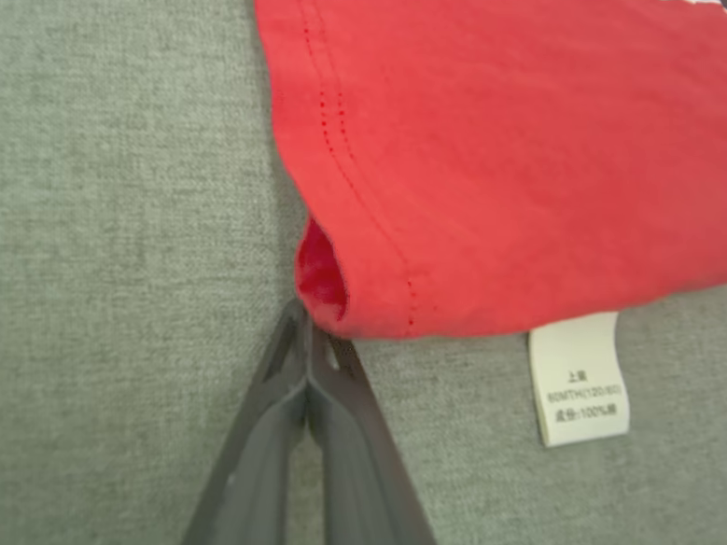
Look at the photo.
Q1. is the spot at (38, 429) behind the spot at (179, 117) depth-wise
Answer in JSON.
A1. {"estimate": false}

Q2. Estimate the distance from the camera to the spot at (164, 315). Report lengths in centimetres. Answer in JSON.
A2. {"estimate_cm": 8.3}

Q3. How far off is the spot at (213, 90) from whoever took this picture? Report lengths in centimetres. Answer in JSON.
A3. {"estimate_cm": 9.8}

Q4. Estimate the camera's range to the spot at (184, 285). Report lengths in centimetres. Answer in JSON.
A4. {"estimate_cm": 8.5}

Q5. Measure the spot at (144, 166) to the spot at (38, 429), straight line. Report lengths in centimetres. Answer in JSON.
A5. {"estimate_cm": 5.3}

